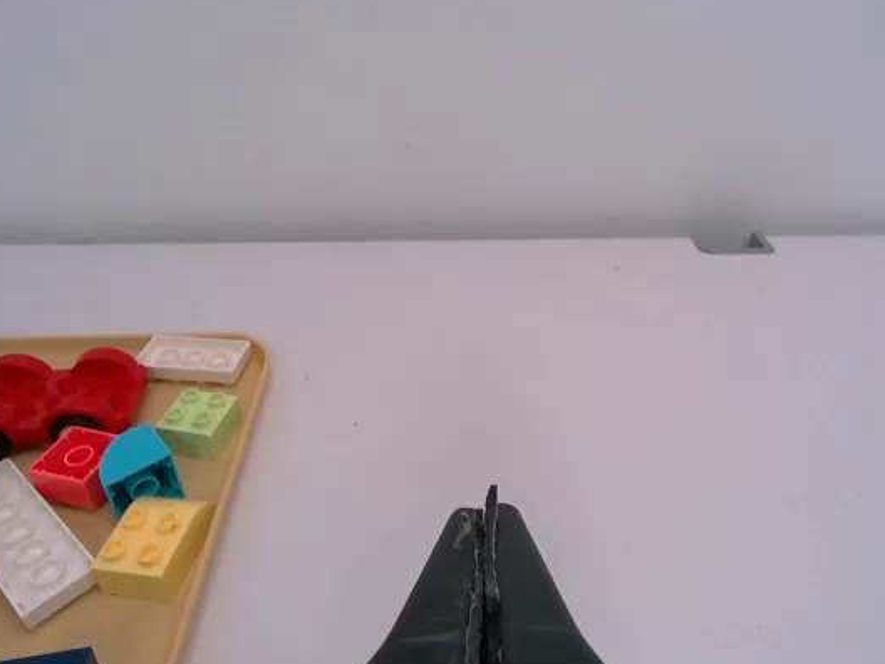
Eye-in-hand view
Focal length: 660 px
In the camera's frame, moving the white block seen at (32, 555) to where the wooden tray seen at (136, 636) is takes 54 millimeters to the right, 27 millimeters down and 17 millimeters back.
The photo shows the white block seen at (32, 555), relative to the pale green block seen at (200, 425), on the left.
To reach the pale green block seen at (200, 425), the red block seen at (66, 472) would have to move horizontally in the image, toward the right.
